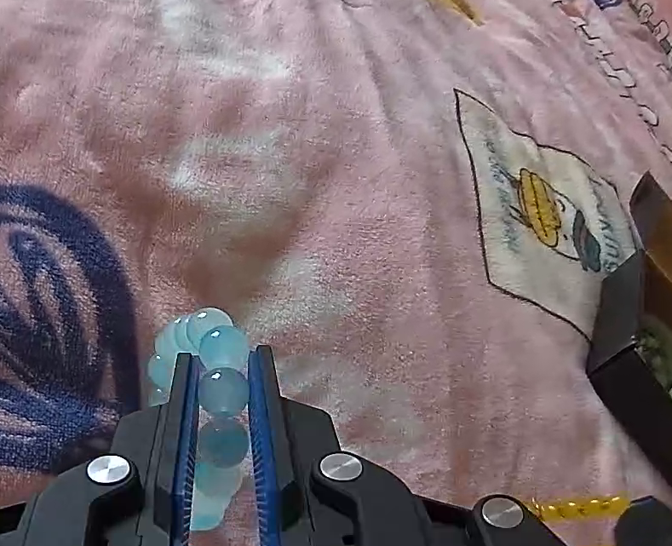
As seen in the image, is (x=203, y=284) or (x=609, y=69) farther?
(x=609, y=69)

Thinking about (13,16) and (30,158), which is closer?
(30,158)

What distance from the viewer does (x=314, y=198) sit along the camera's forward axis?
236mm

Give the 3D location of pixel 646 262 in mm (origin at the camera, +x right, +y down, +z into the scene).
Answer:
(217, -4, 316)

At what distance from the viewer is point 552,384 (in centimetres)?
24.4

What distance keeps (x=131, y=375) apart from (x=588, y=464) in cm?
21.9

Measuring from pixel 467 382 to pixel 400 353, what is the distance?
3.5 cm

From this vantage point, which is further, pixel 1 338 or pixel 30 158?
pixel 30 158

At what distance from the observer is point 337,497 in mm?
78

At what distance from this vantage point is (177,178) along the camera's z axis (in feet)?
0.688

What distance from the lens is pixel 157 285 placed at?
18.6 cm

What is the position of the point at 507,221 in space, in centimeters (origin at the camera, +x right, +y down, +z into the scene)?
(10.3, -2.9, 29.9)

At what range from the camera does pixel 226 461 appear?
116mm

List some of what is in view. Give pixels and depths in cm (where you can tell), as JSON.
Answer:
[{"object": "light blue bead bracelet", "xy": [218, 401]}, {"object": "pink blanket", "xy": [137, 43], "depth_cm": 24.6}]

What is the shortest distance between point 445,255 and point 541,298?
0.070 metres

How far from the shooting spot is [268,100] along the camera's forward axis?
259mm

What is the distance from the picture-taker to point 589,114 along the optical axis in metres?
0.469

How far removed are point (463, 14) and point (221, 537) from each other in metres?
0.520
